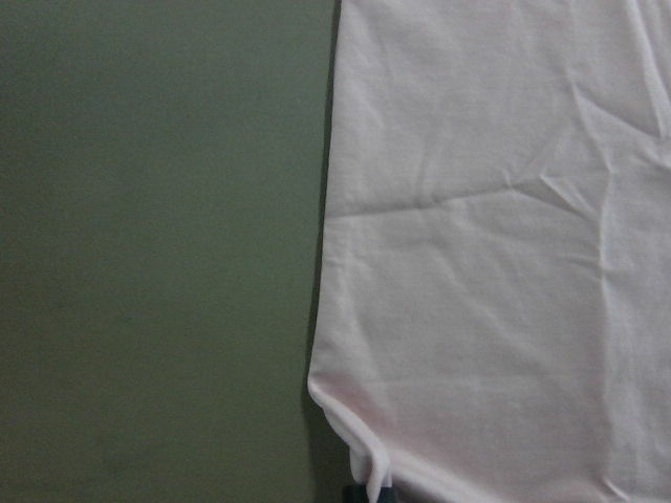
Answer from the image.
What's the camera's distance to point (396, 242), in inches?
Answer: 6.9 inches
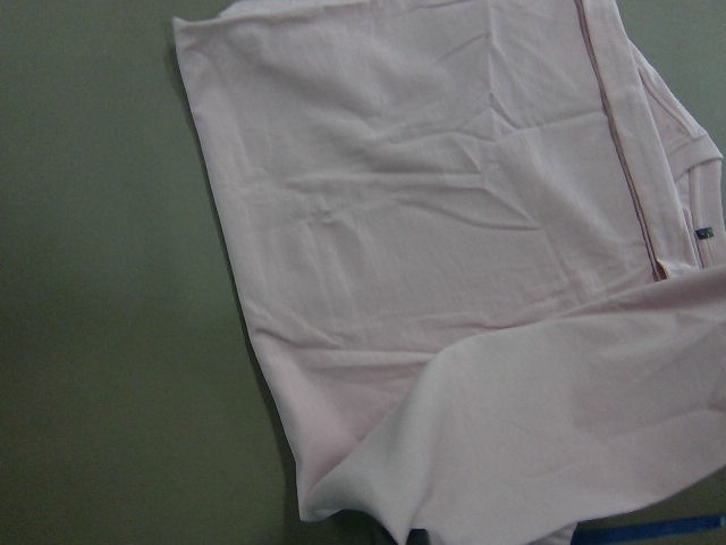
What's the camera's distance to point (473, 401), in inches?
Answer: 13.3 inches
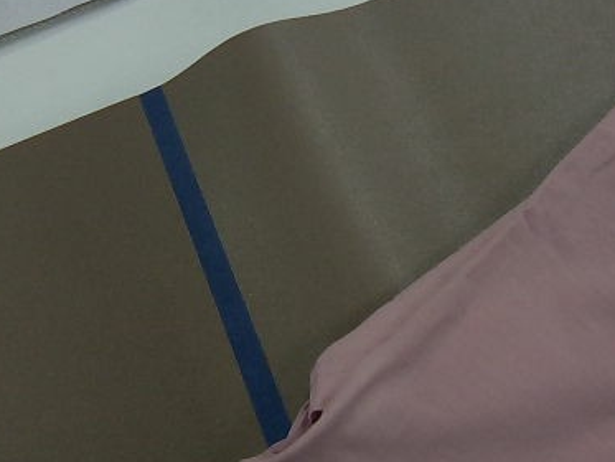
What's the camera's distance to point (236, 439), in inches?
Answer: 10.4 inches
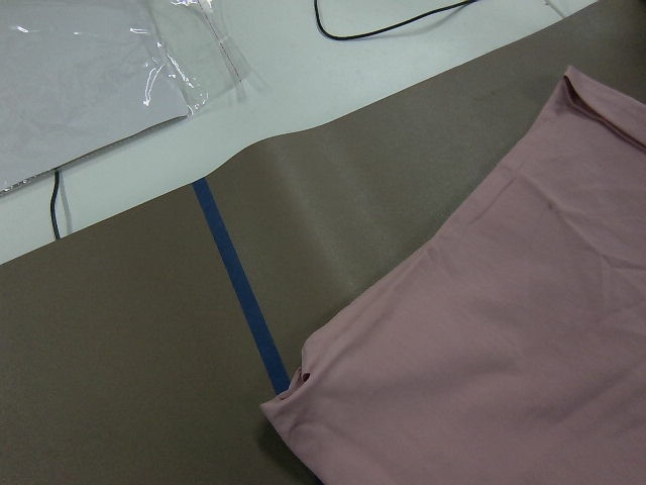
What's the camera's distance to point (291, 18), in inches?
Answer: 21.1 inches
